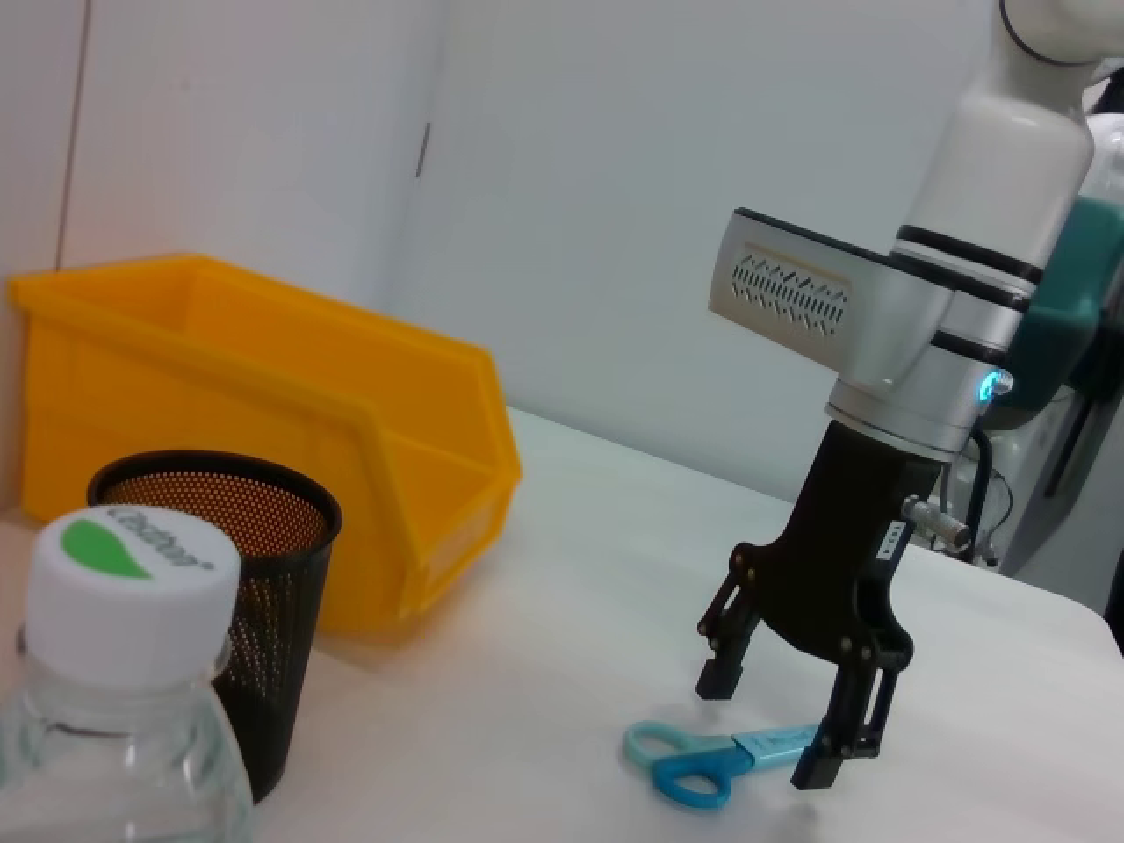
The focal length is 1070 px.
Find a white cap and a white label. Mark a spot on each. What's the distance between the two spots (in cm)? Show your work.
White cap: at (134, 583), depth ≈ 16.7 cm
White label: at (896, 531), depth ≈ 42.2 cm
Gap in the image plane ≈ 20.1 cm
Depth gap = 42.2 - 16.7 = 25.5 cm
Straight-line distance = √(gap in the image plane² + depth gap²) = √(20.1² + 25.5²) = 32.5 cm
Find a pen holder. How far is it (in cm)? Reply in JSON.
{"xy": [278, 517], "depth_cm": 40.5}
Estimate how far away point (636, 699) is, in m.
0.51
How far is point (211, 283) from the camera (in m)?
0.59
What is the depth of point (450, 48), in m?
0.84
